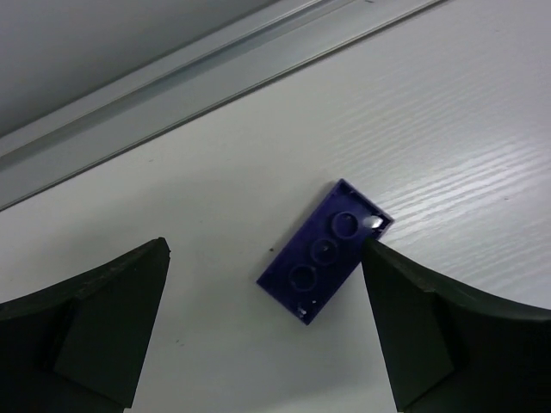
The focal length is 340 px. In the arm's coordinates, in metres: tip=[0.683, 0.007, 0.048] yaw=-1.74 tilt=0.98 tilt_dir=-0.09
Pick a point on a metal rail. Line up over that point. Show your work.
Metal rail: at (172, 95)
Going straight down, the gripper lands at: (270, 247)
Offset right in the image ≈ -0.055 m
Offset up in the image ≈ 0.085 m
Image right, in the arm's axes = (cos(yaw), sin(yaw)) = (cos(-1.74), sin(-1.74)) = (-0.168, -0.986)
Image up, in the arm's axes = (-sin(yaw), cos(yaw)) = (0.986, -0.168)
Move = offset right × image right + offset up × image up = -0.055 × (-0.168, -0.986) + 0.085 × (0.986, -0.168) = (0.093, 0.040) m
Target = tip + move = (0.683, 0.007) + (0.093, 0.040) = (0.776, 0.047) m
Distance to move = √(0.093² + 0.040²) = 0.101 m
Lined up before moving (within 0.02 m)? 0.101 ≥ 0.02, so no
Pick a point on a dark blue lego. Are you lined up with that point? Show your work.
Dark blue lego: at (325, 251)
Going straight down, the gripper lands at: (270, 247)
Offset right in the image ≈ 0.028 m
Offset up in the image ≈ -0.001 m
Image right, in the arm's axes = (cos(yaw), sin(yaw)) = (cos(-1.74), sin(-1.74)) = (-0.168, -0.986)
Image up, in the arm's axes = (-sin(yaw), cos(yaw)) = (0.986, -0.168)
Move = offset right × image right + offset up × image up = 0.028 × (-0.168, -0.986) + (-0.001) × (0.986, -0.168) = (-0.006, -0.027) m
Target = tip + move = (0.683, 0.007) + (-0.006, -0.027) = (0.677, -0.020) m
Distance to move = √((-0.006)² + (-0.027)²) = 0.028 m
Lined up (within 0.02 m)? 0.028 ≥ 0.02, so no
